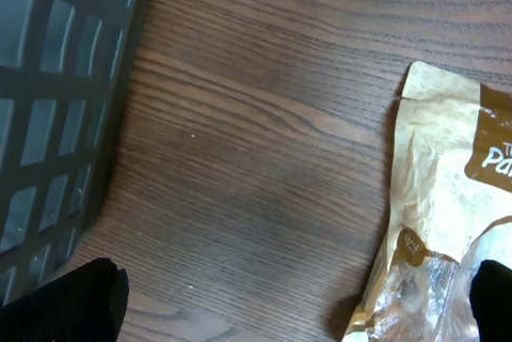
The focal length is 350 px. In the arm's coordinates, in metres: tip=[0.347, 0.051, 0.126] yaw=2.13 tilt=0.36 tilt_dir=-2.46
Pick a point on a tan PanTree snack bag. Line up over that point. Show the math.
Tan PanTree snack bag: at (510, 183)
Where the gripper would land: (293, 187)
Error right in the picture ≈ 0.123 m
Error up in the picture ≈ 0.010 m
Picture right, in the arm's axes = (cos(yaw), sin(yaw)) = (cos(2.13), sin(2.13)) = (-0.531, 0.848)
Picture up, in the arm's axes = (-sin(yaw), cos(yaw)) = (-0.848, -0.531)
Move = error right × picture right + error up × picture up = 0.123 × (-0.531, 0.848) + 0.010 × (-0.848, -0.531) = (-0.074, 0.099) m
Goal = tip + move = (0.347, 0.051) + (-0.074, 0.099) = (0.273, 0.150) m
Length of the move = √((-0.074)² + 0.099²) = 0.124 m
Already lined up (within 0.02 m)? 0.124 ≥ 0.02, so no
